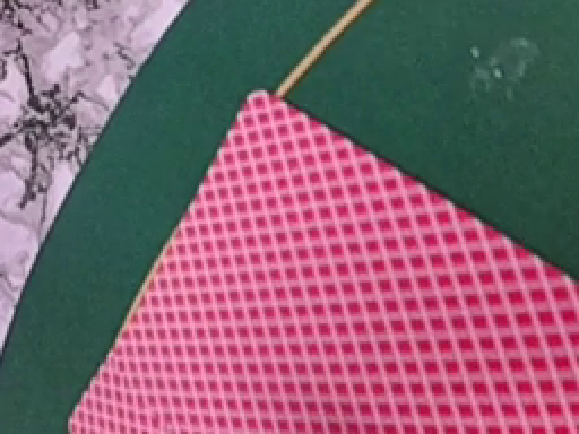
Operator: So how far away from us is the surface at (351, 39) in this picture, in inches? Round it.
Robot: The surface at (351, 39) sits about 5 inches away.
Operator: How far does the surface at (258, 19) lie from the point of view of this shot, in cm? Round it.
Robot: The surface at (258, 19) sits about 15 centimetres away.
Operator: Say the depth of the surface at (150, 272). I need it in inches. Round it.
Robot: It's roughly 6 inches from the lens.
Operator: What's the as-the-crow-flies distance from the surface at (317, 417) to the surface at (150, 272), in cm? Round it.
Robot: 5 centimetres
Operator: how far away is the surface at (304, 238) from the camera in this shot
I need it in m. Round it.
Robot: 0.13 metres, roughly.
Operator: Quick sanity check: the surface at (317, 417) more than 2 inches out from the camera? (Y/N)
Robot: Y
